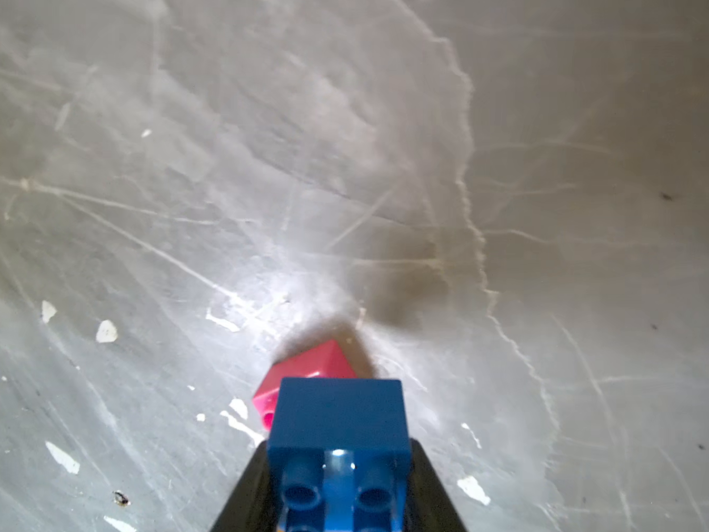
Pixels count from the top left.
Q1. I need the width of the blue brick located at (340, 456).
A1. approximately 1.2 inches

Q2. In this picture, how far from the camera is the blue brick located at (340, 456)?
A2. approximately 3.0 inches

